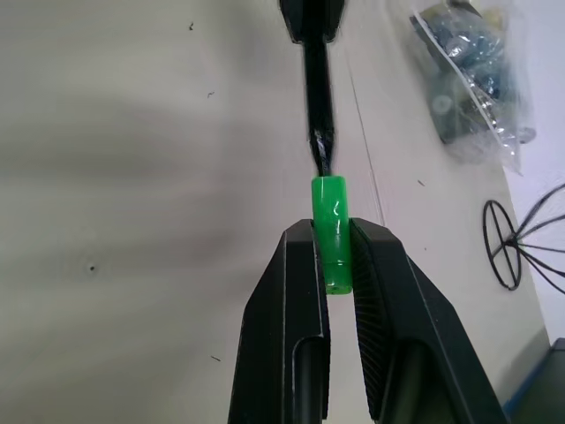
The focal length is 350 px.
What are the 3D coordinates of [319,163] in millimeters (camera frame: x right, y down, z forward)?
(13, -16, 116)

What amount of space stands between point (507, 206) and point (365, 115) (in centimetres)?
39.3

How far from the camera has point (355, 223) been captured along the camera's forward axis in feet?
0.310

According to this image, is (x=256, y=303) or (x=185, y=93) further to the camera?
(x=185, y=93)

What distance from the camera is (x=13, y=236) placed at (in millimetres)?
125

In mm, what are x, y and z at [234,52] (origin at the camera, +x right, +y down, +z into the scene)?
(-28, -101, 221)

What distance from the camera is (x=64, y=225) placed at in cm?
13.7

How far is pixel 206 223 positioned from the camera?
0.180 metres

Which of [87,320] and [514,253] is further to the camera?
[514,253]

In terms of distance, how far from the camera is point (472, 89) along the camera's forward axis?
1.221ft

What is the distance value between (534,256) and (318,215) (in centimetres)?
62.5

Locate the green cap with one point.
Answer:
(333,231)

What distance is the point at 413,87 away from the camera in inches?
16.58

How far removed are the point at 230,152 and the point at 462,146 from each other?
34.1 cm

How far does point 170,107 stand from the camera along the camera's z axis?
18.1 cm

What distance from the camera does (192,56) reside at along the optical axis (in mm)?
198

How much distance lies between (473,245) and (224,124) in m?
0.376

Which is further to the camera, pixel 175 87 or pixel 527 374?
pixel 527 374
